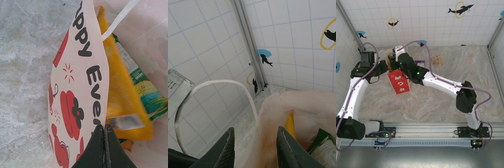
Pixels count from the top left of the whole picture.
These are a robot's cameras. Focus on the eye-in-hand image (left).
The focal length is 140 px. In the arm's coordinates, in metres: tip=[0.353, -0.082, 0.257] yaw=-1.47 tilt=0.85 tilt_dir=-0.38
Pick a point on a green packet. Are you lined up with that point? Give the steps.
Green packet: pixel (148, 92)
Spot straight below the gripper: (86, 128)
Gap right in the picture ≈ 0.111 m
Gap up in the picture ≈ 0.047 m
Picture right, in the arm's axes = (cos(yaw), sin(yaw)) = (cos(-1.47), sin(-1.47)) = (0.101, -0.995)
Picture up, in the arm's axes = (-sin(yaw), cos(yaw)) = (0.995, 0.101)
Move = gap right × picture right + gap up × picture up = 0.111 × (0.101, -0.995) + 0.047 × (0.995, 0.101) = (0.058, -0.106) m
New position = tip + move = (0.353, -0.082) + (0.058, -0.106) = (0.411, -0.188) m
Distance to move = √(0.058² + (-0.106)²) = 0.121 m
Lined up (within 0.02 m)? 0.121 ≥ 0.02, so no
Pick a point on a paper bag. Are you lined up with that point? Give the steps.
Paper bag: pixel (79, 105)
Spot straight below the gripper: (86, 128)
Gap right in the picture ≈ -0.005 m
Gap up in the picture ≈ 0.022 m
Picture right, in the arm's axes = (cos(yaw), sin(yaw)) = (cos(-1.47), sin(-1.47)) = (0.101, -0.995)
Picture up, in the arm's axes = (-sin(yaw), cos(yaw)) = (0.995, 0.101)
Move = gap right × picture right + gap up × picture up = -0.005 × (0.101, -0.995) + 0.022 × (0.995, 0.101) = (0.021, 0.007) m
New position = tip + move = (0.353, -0.082) + (0.021, 0.007) = (0.374, -0.075) m
Distance to move = √(0.021² + 0.007²) = 0.022 m
Lined up (within 0.02 m)? 0.022 ≥ 0.02, so no
